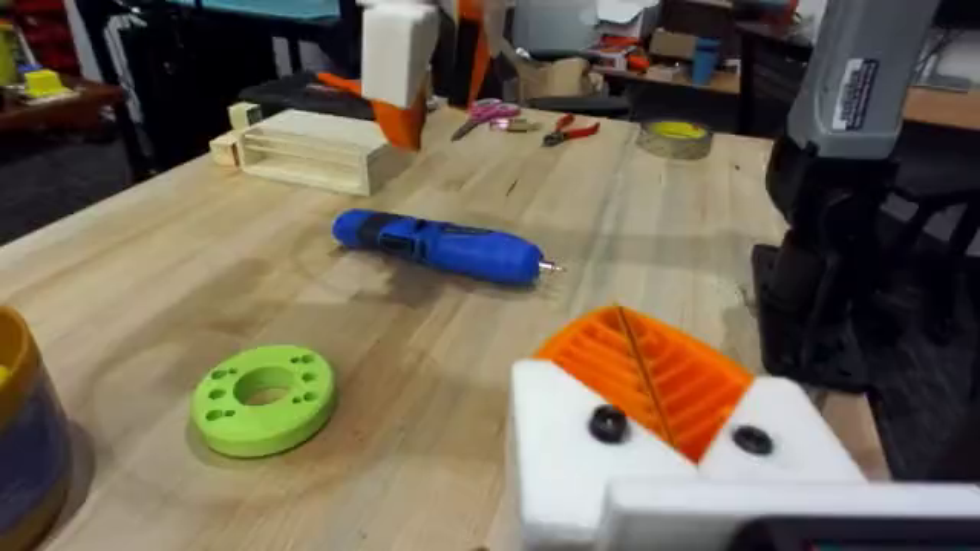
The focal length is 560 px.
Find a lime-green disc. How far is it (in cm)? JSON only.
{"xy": [264, 400], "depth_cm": 37.7}
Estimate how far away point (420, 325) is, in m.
0.457
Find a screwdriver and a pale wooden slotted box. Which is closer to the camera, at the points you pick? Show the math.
Screwdriver: at (487, 254), depth ~ 48.5 cm
Pale wooden slotted box: at (328, 152), depth ~ 66.5 cm
Depths: 48.5 < 66.5
Closer: screwdriver
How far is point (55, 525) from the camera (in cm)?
30.1
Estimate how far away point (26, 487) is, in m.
0.271
